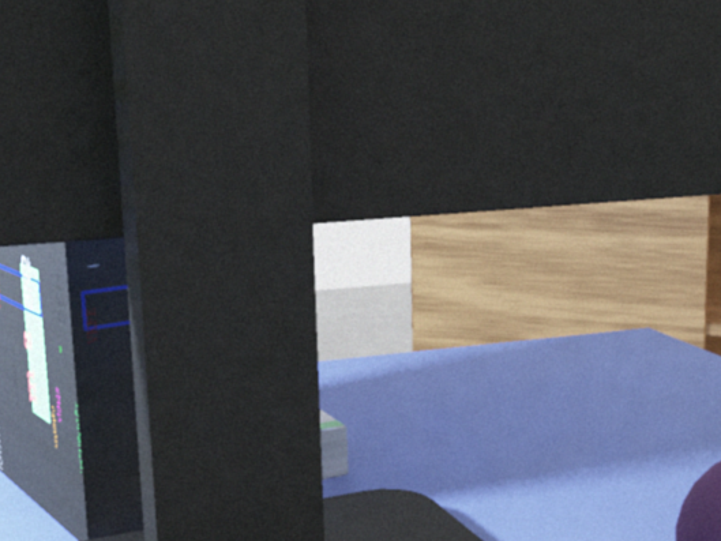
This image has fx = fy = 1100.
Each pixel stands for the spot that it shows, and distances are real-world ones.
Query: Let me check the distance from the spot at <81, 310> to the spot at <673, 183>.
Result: About 24.4 centimeters.
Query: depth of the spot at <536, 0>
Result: Depth: 39.7 centimeters.
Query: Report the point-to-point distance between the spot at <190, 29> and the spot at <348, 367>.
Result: It comes to 44.7 centimeters.
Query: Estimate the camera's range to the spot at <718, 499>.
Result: Close to 35.8 centimeters.
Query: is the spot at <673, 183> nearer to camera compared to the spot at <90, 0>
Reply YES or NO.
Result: NO
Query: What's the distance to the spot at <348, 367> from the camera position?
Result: I'd estimate 75.2 centimeters.
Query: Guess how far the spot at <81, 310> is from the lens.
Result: It's about 45.5 centimeters away.
